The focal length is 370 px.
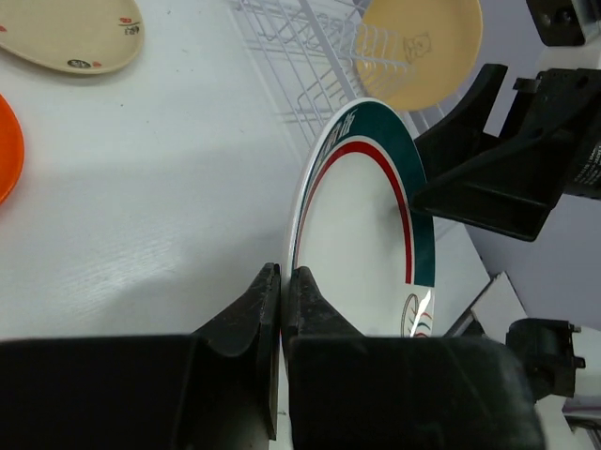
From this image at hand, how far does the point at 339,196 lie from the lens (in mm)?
200

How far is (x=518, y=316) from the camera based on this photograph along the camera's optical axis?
704 millimetres

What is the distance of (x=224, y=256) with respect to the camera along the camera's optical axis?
0.344 m

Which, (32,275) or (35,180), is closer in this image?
(32,275)

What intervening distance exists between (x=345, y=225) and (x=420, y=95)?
0.443 metres

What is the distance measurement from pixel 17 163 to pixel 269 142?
25.3cm

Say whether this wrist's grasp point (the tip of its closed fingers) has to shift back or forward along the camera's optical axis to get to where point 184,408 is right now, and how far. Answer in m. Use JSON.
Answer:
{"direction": "back", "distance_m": 0.107}

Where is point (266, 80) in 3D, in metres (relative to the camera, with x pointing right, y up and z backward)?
(-0.048, 0.195, -0.474)

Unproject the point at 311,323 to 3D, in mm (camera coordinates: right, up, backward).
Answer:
(2, -22, -85)

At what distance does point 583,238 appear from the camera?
0.636m

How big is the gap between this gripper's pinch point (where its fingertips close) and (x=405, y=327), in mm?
142

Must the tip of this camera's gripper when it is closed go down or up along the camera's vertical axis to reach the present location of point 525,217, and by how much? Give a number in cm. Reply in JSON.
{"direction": "up", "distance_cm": 2.4}

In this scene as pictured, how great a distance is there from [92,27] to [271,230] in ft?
0.829

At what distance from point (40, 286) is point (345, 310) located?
20.4 cm

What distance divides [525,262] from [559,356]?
34.3cm

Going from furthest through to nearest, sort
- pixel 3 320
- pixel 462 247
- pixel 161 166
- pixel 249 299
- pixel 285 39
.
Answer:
pixel 462 247
pixel 285 39
pixel 161 166
pixel 3 320
pixel 249 299

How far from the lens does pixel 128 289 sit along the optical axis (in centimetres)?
27.9

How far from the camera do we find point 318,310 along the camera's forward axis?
0.309ft

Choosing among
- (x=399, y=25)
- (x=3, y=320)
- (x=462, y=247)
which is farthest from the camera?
(x=462, y=247)

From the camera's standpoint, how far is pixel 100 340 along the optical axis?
3.4 cm

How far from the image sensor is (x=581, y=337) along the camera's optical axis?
0.415 metres

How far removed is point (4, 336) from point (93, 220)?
9.5cm

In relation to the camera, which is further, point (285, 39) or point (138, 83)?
point (285, 39)

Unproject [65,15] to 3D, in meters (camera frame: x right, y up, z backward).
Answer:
(-0.210, 0.190, -0.321)

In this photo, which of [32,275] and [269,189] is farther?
[269,189]

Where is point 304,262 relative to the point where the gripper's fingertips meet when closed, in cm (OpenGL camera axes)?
(0.7, 0.1, -2.5)

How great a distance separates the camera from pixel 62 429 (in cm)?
2.9
